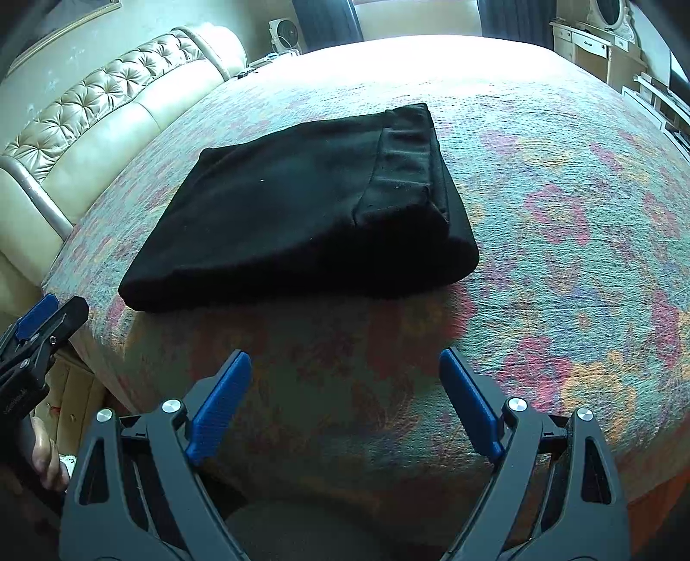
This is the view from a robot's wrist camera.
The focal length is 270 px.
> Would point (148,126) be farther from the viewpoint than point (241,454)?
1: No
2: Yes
2
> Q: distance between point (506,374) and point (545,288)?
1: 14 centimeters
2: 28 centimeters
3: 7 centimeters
3
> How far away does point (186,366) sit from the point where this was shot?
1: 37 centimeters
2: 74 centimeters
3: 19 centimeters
3
